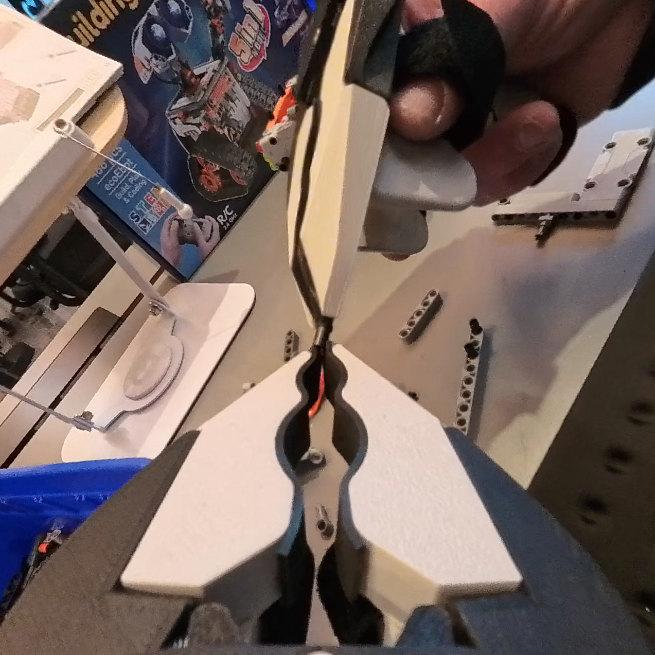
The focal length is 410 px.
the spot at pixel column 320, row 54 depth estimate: 18 centimetres
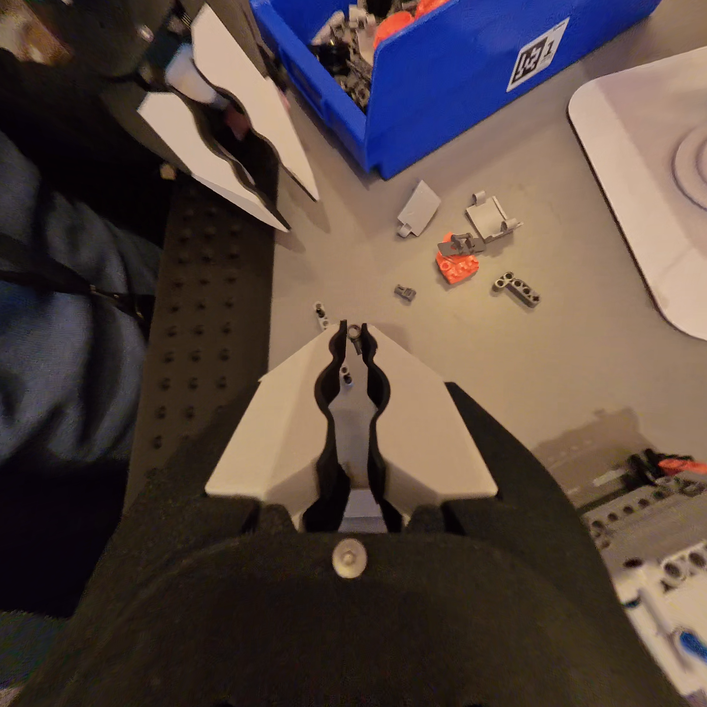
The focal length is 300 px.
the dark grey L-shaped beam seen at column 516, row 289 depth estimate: 21 centimetres
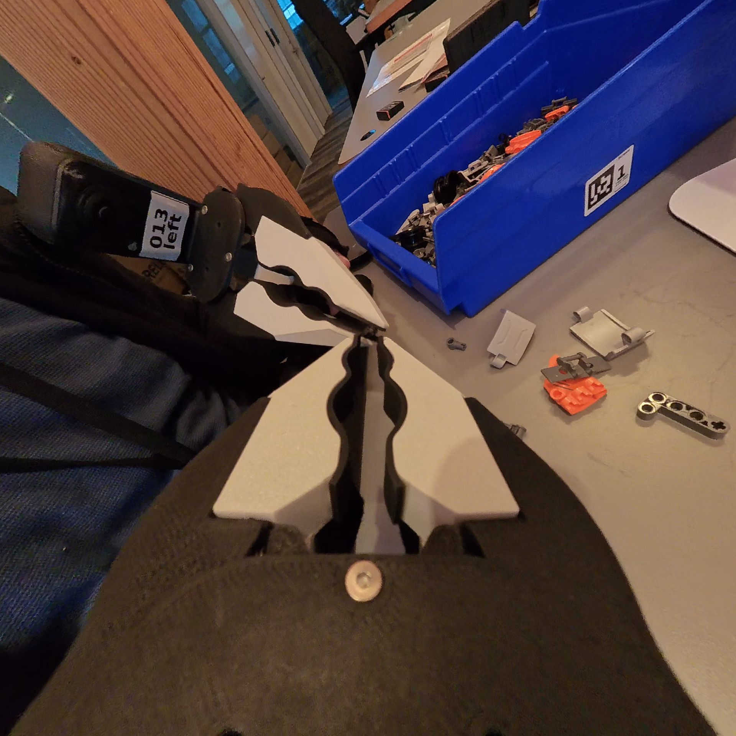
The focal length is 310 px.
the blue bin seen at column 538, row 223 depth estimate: 23 centimetres
